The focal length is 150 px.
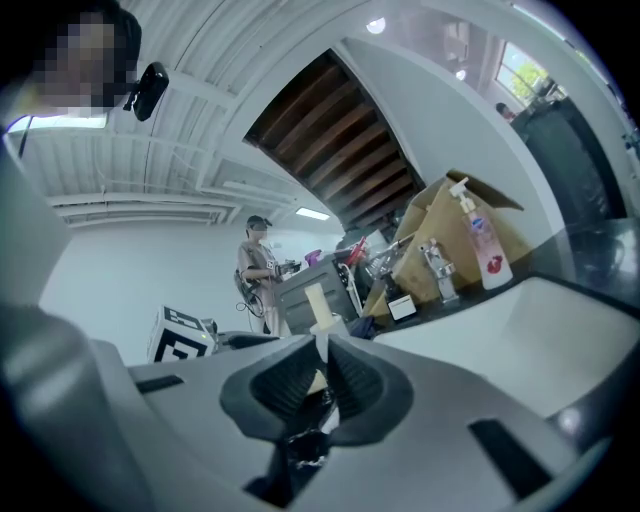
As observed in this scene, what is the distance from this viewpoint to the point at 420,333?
1.021 ft

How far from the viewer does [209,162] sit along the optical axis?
3.884 feet

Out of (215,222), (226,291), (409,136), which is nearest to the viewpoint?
(409,136)

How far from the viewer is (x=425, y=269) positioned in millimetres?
394

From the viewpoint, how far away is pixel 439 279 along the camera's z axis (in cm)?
33.2

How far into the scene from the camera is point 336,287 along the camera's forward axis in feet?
2.31

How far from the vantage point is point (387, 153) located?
1.56m

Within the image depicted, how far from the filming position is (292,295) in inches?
34.13

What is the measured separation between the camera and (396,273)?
0.44 meters

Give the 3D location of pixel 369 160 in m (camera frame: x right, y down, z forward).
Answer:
(0.612, -1.241, 1.678)

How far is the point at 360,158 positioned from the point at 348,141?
0.896 ft

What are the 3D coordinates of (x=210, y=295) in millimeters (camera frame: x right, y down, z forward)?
(-1400, 478, 1617)

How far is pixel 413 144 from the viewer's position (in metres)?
1.32

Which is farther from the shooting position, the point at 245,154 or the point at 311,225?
the point at 311,225

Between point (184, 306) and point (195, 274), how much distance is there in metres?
0.42

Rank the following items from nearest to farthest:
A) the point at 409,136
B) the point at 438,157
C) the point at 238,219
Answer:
1. the point at 438,157
2. the point at 409,136
3. the point at 238,219

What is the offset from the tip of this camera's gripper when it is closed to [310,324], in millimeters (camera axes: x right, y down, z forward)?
(-56, 328, 706)

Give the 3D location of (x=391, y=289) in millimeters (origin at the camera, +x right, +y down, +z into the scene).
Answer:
(201, 92, 405)

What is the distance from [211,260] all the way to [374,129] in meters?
2.64

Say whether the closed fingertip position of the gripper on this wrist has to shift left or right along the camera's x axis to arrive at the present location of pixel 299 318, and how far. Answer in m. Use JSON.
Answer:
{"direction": "left", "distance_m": 0.124}

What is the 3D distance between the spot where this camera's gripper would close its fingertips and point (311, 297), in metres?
0.31

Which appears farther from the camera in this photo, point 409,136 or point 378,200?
point 378,200

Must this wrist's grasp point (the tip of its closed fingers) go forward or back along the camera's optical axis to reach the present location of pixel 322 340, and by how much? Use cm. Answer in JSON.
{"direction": "forward", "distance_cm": 19.7}

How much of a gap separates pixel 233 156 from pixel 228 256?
1359mm

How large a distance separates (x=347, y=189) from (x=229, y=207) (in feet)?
5.76

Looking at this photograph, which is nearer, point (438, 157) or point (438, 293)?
point (438, 293)

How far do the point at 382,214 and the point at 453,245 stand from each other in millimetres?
2152
